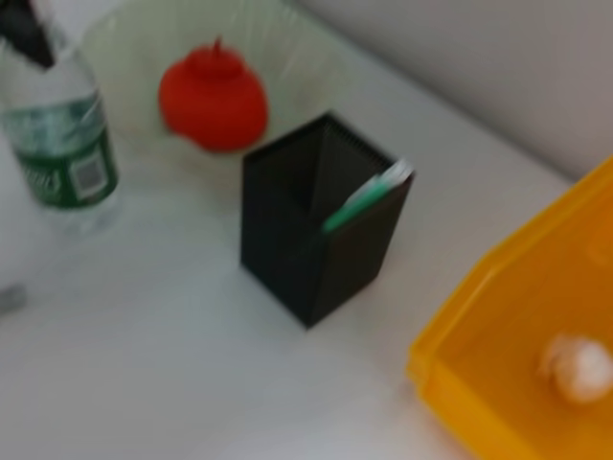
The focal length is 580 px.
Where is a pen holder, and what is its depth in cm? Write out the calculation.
Location: (301, 177)
Edge pixels: (254, 274), (376, 150)
Size in pixels = √((376 - 254)² + (274 - 150)²) = 174 px
Real size ≈ 11.4 cm
Distance = focal length × real size / size in pixels = 580 × 11.4 / 174 = 38.0 cm
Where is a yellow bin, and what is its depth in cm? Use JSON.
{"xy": [543, 285], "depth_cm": 42.7}
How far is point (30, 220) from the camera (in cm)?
41.8
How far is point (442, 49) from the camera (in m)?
0.54
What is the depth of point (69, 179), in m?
0.37
